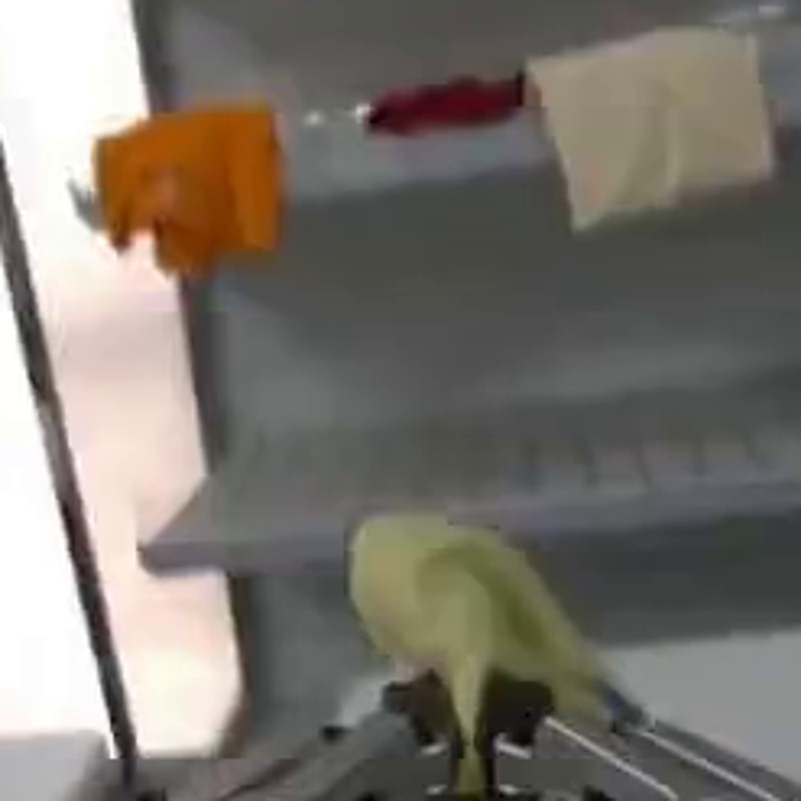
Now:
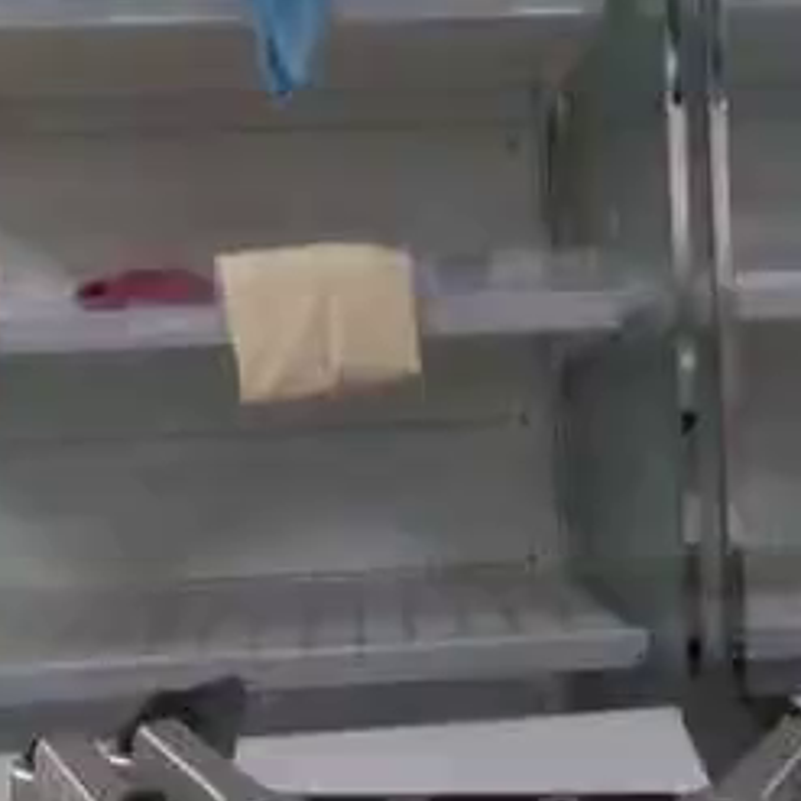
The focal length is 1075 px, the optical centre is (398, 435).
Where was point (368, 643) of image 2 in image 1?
[718, 474]
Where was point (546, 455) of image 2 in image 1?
out of view
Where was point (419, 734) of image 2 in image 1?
out of view
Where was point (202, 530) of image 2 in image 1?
[501, 352]
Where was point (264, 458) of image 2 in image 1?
[561, 271]
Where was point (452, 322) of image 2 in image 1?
out of view
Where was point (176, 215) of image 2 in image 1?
[441, 8]
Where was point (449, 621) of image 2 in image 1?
[797, 440]
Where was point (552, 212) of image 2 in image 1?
out of view
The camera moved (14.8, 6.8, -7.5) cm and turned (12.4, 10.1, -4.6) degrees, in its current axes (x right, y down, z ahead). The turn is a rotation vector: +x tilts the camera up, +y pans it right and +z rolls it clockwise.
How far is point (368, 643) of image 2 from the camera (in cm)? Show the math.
Same point in image 1: (718, 474)
Lens distortion: small
With the camera's turn undone = (718, 474) rotated by (-12.4, -10.1, 4.6) degrees = (513, 725)
Shift in x = 513 - 368 = 145 px
Pixels from centre = 513 - 398 = 115 px
Depth = (focal length × move right - pixels from centre × move ahead) / shift = (1075 × 14.8 - 115 × (-7.5)) / 145 = (15910 - (-862.5)) / 145 = 16772.5 / 145 = 115.7 cm
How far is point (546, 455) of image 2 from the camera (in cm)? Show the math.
Same point in image 1: out of view, so can't triangulate
Estimated depth ≈ 148.5 cm
